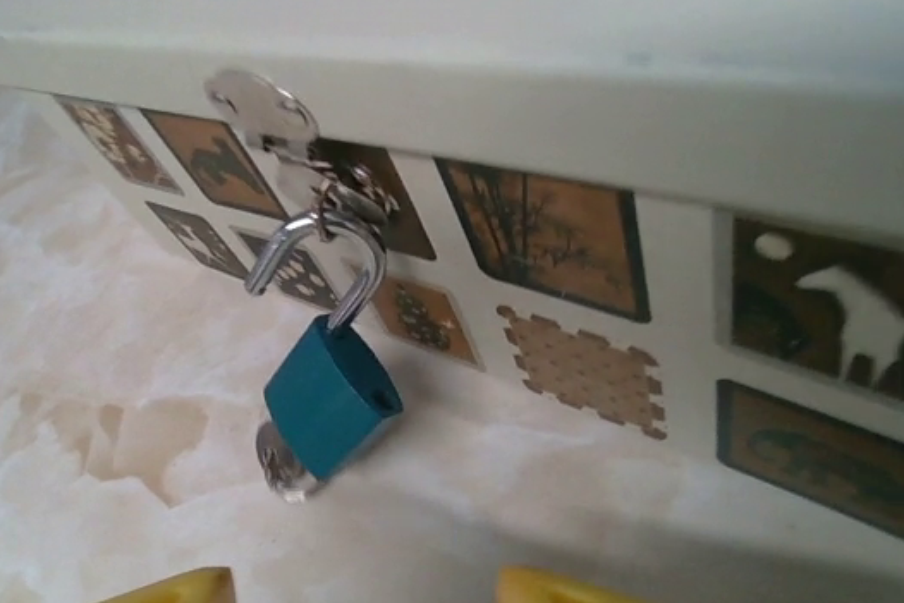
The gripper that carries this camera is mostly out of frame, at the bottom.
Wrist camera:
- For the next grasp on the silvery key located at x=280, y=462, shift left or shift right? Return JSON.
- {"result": "left"}
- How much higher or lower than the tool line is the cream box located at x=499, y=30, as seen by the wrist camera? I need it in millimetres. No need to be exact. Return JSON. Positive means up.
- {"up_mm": 72}
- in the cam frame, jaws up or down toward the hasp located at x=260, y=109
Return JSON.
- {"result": "up"}
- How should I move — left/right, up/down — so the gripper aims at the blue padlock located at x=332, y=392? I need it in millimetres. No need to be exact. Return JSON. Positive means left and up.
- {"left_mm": 6, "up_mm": 10}
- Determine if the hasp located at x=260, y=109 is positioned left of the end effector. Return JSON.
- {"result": true}
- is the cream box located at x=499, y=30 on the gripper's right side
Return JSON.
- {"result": true}
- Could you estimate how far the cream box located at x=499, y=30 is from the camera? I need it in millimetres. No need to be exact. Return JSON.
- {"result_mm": 71}
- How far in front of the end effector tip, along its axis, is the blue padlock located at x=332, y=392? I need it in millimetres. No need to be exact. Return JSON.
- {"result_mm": 41}
